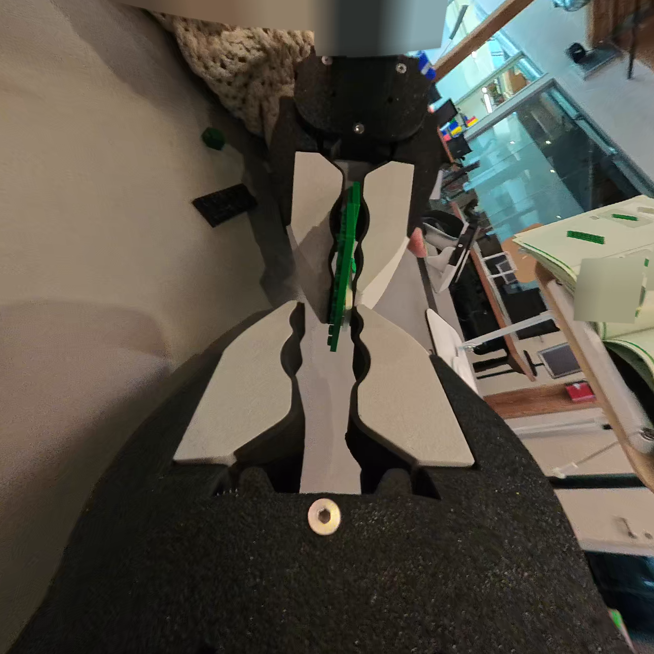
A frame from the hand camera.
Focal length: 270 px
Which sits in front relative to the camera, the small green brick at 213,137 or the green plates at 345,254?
the green plates

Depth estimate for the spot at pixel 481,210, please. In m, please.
roughly 4.50 m

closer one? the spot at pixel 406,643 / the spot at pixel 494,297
the spot at pixel 406,643

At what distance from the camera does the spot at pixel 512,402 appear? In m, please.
roughly 2.11 m

